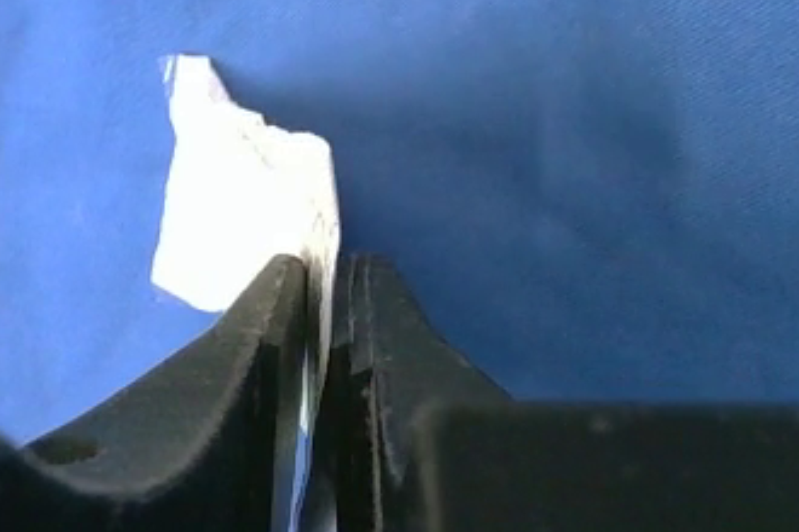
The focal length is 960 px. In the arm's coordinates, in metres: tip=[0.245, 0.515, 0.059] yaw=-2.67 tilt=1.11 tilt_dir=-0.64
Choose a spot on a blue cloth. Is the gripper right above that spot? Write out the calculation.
Blue cloth: pixel (795, 136)
Going straight down, the gripper lands at: (322, 270)
Gap right in the image: about 0.065 m
Gap up in the image: about 0.019 m
Image right, in the arm's axes = (cos(yaw), sin(yaw)) = (cos(-2.67), sin(-2.67)) = (-0.891, -0.454)
Image up, in the arm's axes = (-sin(yaw), cos(yaw)) = (0.454, -0.891)
Move = gap right * image right + gap up * image up = 0.065 * (-0.891, -0.454) + 0.019 * (0.454, -0.891) = (-0.049, -0.046) m
New position = tip + move = (0.245, 0.515) + (-0.049, -0.046) = (0.196, 0.469) m
Distance to move = sqrt((-0.049)^2 + (-0.046)^2) = 0.067 m
Lined up (within 0.02 m)? 0.067 >= 0.02, so no
